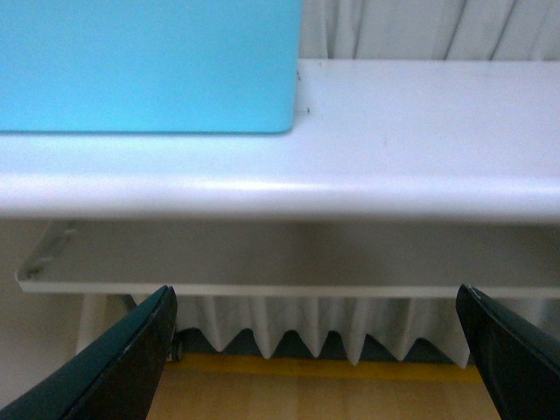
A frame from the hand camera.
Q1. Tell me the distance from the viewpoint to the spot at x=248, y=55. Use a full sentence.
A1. The camera depth at the spot at x=248, y=55 is 0.239m.

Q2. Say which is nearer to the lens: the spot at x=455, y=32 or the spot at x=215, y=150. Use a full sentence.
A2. Looking at the spot at x=455, y=32 and the spot at x=215, y=150, the camera sits closer to the spot at x=215, y=150.

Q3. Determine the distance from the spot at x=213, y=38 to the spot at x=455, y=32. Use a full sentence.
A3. In the real scene, the spot at x=213, y=38 and the spot at x=455, y=32 are separated by 0.449m, point to point.

